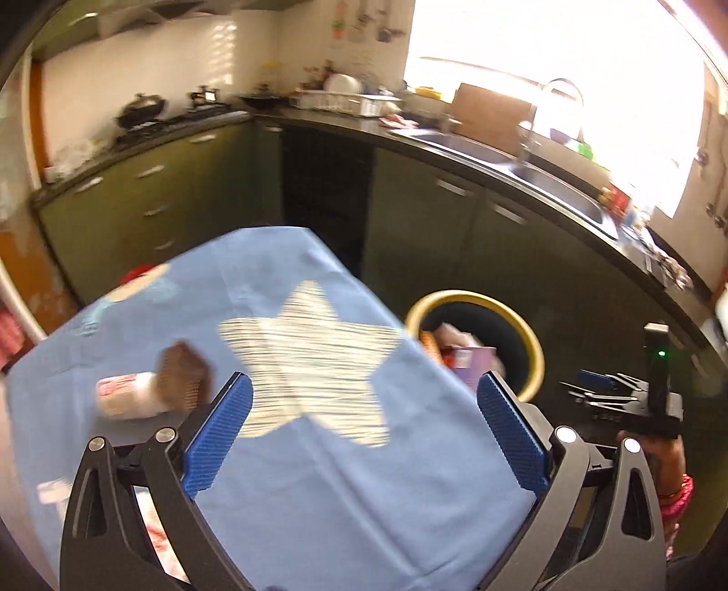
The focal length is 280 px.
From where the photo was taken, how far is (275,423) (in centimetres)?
25.4

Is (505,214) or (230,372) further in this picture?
(505,214)

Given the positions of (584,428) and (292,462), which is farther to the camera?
(584,428)

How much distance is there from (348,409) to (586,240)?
2.294ft

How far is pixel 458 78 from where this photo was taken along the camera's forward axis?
95.1 cm

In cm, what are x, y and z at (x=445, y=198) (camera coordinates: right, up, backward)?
(25.9, 30.9, -79.2)

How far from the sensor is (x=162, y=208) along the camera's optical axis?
1151mm

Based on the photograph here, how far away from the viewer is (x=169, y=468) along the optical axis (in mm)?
49

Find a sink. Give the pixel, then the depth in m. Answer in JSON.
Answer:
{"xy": [560, 191], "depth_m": 0.741}

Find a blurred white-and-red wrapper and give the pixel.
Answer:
(128,393)

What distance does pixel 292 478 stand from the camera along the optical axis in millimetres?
216

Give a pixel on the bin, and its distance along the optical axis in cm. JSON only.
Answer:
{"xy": [532, 345], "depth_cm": 41.3}

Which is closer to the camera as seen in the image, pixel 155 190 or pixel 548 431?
pixel 548 431

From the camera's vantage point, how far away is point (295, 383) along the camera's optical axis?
28.9 cm

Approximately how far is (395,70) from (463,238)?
3.590ft

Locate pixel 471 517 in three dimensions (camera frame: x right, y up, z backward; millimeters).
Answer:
(107, -212, -193)

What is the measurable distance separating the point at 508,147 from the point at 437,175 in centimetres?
52.1

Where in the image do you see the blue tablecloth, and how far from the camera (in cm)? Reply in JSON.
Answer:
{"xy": [318, 477], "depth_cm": 22.0}

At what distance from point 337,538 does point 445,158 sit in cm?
86.8

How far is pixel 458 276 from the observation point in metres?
0.89

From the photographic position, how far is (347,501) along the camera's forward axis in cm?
20.6
